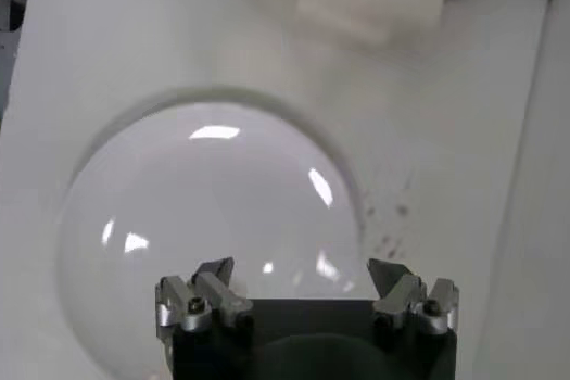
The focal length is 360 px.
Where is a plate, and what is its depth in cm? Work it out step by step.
Position in the image: (185, 198)
Endpoints: (59, 275), (344, 177)
Size in pixels = sqrt((344 - 59)^2 + (275 - 177)^2) = 301 px
True size: about 31.1 cm
Depth = focal length * true size / size in pixels = 360 * 31.1 / 301 = 37.2 cm
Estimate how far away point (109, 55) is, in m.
0.366
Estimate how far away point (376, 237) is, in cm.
43.2
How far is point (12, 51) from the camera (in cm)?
78.5
